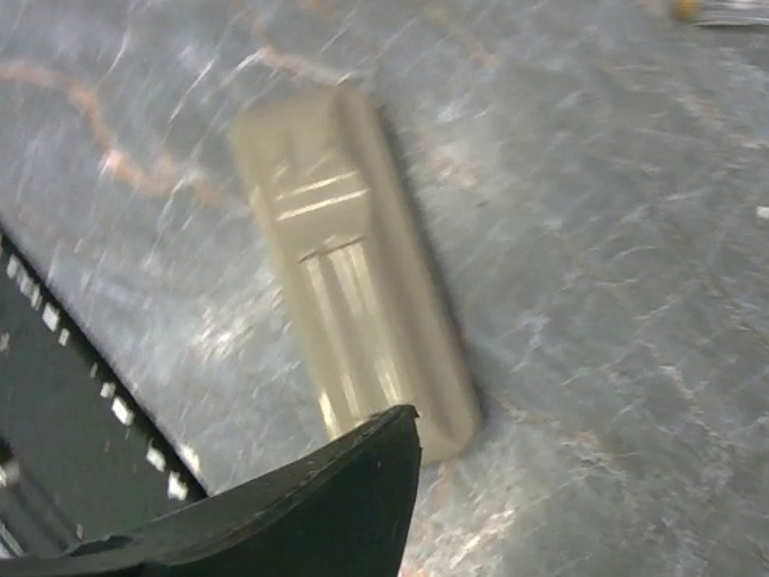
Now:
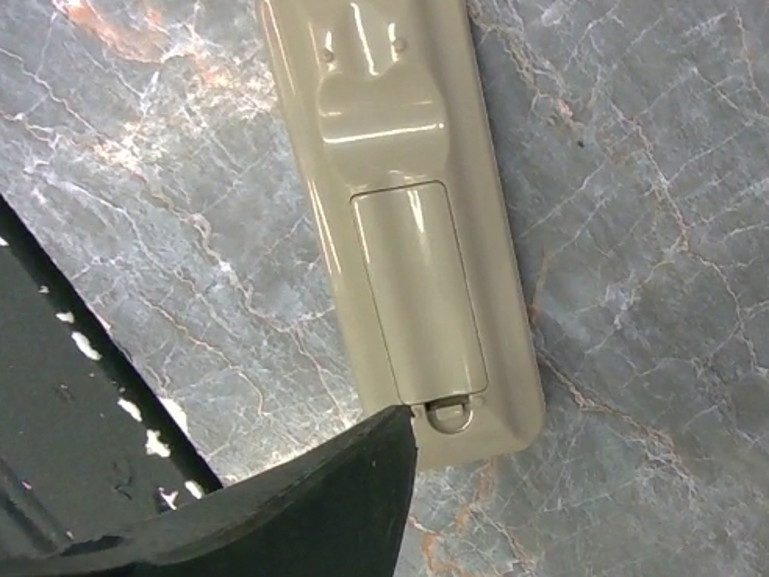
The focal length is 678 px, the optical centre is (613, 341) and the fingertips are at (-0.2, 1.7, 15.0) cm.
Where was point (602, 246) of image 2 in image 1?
[513, 281]
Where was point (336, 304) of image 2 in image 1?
[303, 353]
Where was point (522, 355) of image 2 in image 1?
[448, 371]
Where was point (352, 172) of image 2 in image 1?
[297, 240]
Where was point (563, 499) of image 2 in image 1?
[511, 504]
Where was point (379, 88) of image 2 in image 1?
[314, 177]
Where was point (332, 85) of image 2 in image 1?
[281, 181]
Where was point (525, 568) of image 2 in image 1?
[487, 572]
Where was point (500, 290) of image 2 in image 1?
[423, 319]
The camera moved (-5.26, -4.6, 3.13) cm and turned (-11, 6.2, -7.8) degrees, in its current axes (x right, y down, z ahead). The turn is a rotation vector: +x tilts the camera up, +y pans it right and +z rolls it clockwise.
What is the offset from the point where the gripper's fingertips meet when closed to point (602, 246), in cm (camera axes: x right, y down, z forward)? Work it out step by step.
Same point in image 1: (513, 281)
Lens distortion: small
Corrected for the turn = (513, 281) rotated by (11, -6.2, 7.8) degrees = (450, 124)
Parallax in x = 450 − 602 = -152 px
Pixels from centre = 450 − 613 = -163 px
Depth = (focal length × move right − pixels from centre × move ahead) ÷ parallax = (678 × (-5.26) − (-163) × 3.13) ÷ (-152) = (-3566.28 − (-510.19)) ÷ (-152) = -3056.09 ÷ (-152) = 20.1 cm
Right of the camera = (x − centre x) × depth ÷ focal length = (602 − 613) × 20.1 ÷ 678 = -0.3 cm
Down from the camera = (y − centre y) × depth ÷ focal length = (246 − 341) × 20.1 ÷ 678 = -2.8 cm
Offset = (right, down, depth) − fingertips = (-0.3, -2.8, 20.1) − (-0.2, 1.7, 15.0) = (-0.1, -4.5, 5.1) cm
Between the fingers? no
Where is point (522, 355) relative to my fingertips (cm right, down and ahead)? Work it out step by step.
Same point in image 1: (448, 371)
Lens distortion: small
Corrected for the turn = (448, 371) rotated by (11, -6.2, 7.8) degrees = (371, 210)
Parallax in x = 371 − 522 = -151 px
Pixels from centre = 371 − 613 = -242 px
Depth = (focal length × move right − pixels from centre × move ahead) ÷ parallax = (678 × (-5.26) − (-242) × 3.13) ÷ (-151) = (-3566.28 − (-757.46)) ÷ (-151) = -2808.82 ÷ (-151) = 18.6 cm
Right of the camera = (x − centre x) × depth ÷ focal length = (522 − 613) × 18.6 ÷ 678 = -2.5 cm
Down from the camera = (y − centre y) × depth ÷ focal length = (355 − 341) × 18.6 ÷ 678 = 0.4 cm
Offset = (right, down, depth) − fingertips = (-2.5, 0.4, 18.6) − (-0.2, 1.7, 15.0) = (-2.3, -1.3, 3.6) cm
Between the fingers? no
